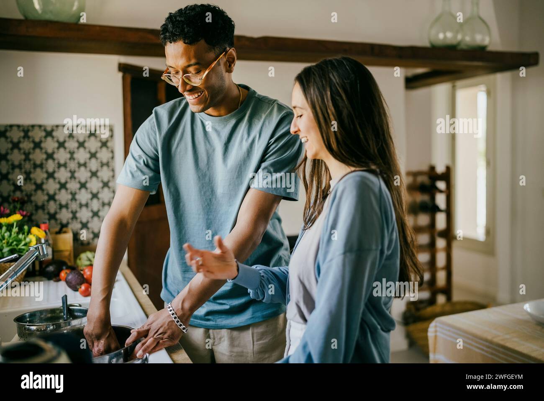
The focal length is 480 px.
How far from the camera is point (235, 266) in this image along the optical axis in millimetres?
946

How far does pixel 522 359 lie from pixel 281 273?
72 cm

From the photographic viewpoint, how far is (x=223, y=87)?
1220 millimetres

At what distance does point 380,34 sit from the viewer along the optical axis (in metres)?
2.14

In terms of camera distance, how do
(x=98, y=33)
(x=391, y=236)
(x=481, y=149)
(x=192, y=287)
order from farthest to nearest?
(x=481, y=149) → (x=98, y=33) → (x=192, y=287) → (x=391, y=236)

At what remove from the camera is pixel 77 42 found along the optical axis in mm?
1707

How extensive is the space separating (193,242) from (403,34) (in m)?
1.54

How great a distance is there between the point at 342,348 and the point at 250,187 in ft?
1.73

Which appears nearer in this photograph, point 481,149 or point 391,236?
point 391,236

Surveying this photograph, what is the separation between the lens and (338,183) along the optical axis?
0.82 meters

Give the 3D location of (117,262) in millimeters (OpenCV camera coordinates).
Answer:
(-399, 159, 1236)

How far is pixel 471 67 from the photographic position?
242 centimetres

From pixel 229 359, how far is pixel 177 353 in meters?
0.22

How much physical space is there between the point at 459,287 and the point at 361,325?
123 inches

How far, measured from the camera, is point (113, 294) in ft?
5.32

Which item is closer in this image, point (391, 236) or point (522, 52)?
point (391, 236)

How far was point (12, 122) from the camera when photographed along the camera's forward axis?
76.4 inches

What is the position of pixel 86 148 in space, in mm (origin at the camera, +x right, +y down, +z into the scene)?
(-807, -226, 2080)

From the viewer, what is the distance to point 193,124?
49.8 inches

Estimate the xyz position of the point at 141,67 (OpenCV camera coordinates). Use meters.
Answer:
(-0.53, -0.55, 1.96)

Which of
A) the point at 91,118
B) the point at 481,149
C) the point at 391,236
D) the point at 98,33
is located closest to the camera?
the point at 391,236

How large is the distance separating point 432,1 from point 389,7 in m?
0.19

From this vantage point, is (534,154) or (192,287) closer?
(192,287)
